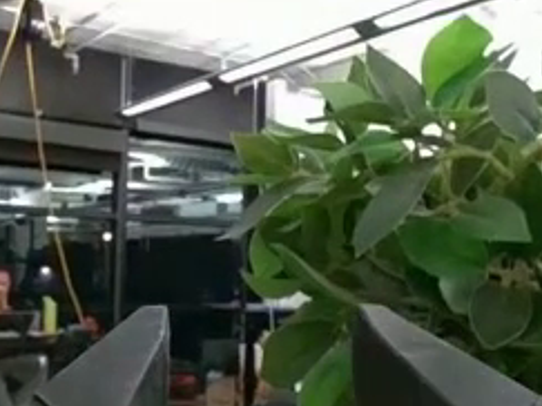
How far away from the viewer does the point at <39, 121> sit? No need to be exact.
480 centimetres.
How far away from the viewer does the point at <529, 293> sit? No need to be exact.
24 centimetres.
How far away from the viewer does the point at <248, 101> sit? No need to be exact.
557 centimetres.
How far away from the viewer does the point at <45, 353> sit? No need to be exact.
451 centimetres.
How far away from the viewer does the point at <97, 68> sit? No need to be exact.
503 centimetres.
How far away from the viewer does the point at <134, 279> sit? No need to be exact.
506 centimetres.
